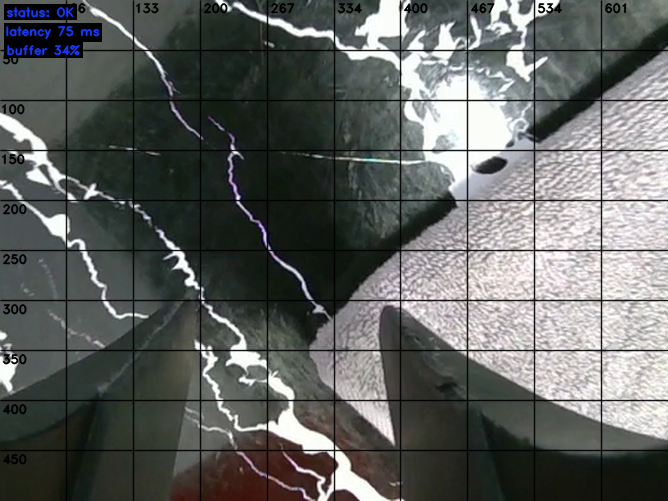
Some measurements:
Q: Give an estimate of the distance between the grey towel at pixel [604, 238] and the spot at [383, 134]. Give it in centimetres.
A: 6.7 centimetres
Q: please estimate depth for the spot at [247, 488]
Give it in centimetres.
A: 19.9 centimetres
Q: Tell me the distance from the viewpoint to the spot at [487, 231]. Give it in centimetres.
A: 16.4 centimetres
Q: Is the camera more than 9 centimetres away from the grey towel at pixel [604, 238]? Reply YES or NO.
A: YES
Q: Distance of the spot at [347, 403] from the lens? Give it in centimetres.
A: 18.5 centimetres
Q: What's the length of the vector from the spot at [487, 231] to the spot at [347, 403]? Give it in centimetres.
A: 6.9 centimetres
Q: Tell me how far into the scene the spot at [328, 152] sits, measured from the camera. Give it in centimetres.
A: 16.3 centimetres
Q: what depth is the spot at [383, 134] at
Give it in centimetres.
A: 16.2 centimetres
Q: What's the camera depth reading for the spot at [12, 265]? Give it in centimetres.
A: 17.1 centimetres
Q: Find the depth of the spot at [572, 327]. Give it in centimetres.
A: 17.3 centimetres
